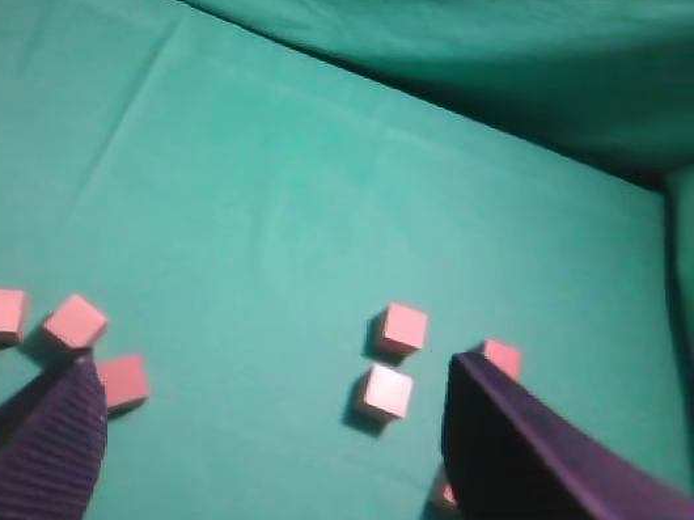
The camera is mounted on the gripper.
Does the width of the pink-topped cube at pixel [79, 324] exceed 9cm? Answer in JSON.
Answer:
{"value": false}
